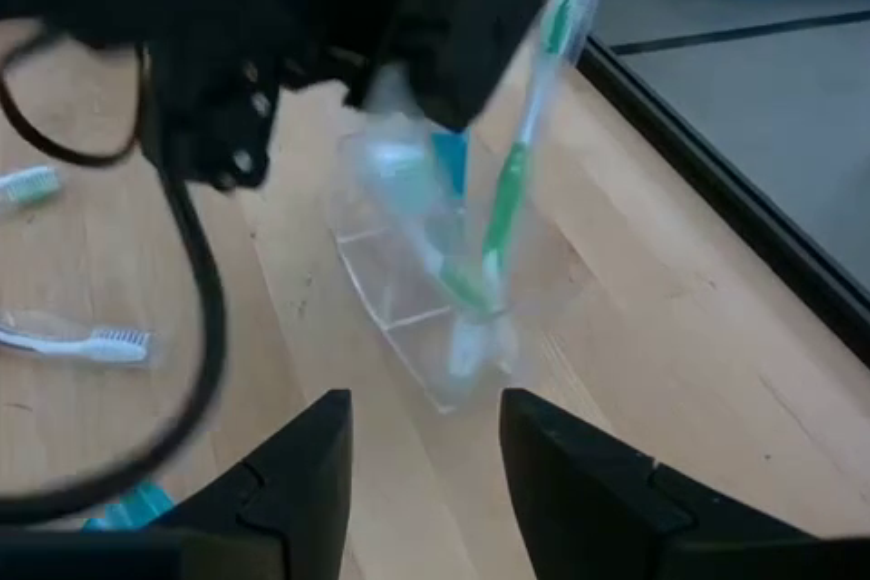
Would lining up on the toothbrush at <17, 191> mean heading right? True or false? false
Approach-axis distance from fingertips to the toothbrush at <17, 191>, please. Counting only the direction the gripper points, the toothbrush at <17, 191> is ahead of the jaw tips by 255 millimeters.
